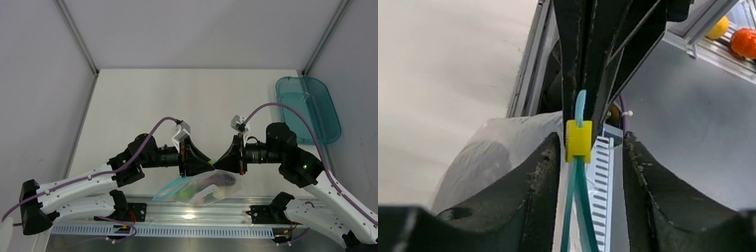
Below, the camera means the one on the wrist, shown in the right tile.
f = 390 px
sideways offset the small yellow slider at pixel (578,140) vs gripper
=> Estimate: 0.4 cm left.
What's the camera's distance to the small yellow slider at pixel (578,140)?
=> Around 13.3 cm.
